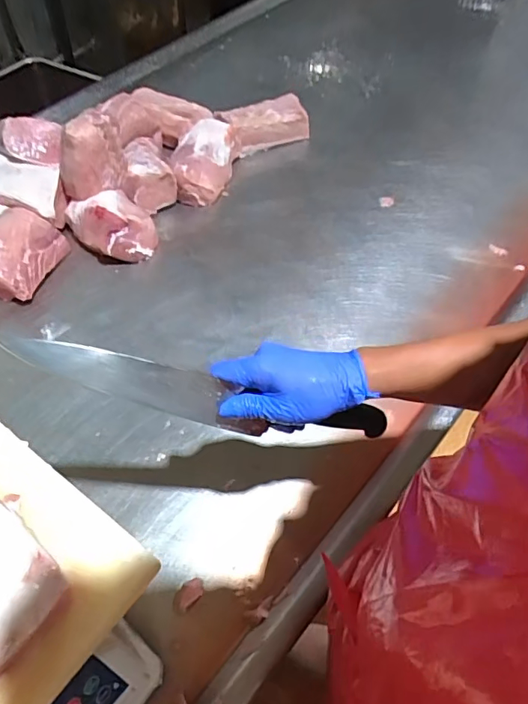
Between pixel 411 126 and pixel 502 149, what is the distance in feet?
0.700

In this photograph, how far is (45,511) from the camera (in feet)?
1.437

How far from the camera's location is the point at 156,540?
59.6 centimetres

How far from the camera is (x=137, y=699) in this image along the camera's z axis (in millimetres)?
463

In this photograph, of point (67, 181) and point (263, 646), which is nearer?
point (263, 646)

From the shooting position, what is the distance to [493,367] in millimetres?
435

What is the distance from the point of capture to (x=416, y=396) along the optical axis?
17.83 inches

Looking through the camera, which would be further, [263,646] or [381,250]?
[381,250]

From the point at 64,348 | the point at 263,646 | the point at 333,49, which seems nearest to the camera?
the point at 64,348

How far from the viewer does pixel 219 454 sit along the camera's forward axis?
26.32 inches

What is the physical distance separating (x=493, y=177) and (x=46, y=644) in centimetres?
116.8

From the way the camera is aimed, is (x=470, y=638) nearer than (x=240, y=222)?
Yes

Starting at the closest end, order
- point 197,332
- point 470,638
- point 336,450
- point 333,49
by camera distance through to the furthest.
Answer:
point 470,638
point 336,450
point 197,332
point 333,49

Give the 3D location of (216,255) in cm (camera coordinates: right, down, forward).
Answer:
(-9.0, -17.6, 93.0)

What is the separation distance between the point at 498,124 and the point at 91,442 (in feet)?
3.779

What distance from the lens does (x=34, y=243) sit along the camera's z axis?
2.868ft

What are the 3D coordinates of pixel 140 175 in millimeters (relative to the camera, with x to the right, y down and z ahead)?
(-240, -336, 968)

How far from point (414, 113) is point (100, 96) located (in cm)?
79.1

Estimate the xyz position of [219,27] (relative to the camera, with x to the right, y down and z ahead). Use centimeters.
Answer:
(-13.9, -95.7, 154.2)

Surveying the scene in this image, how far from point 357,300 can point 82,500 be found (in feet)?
1.866

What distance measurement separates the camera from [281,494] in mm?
642

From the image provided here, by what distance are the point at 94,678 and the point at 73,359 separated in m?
0.300

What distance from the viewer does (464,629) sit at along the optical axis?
0.669 ft
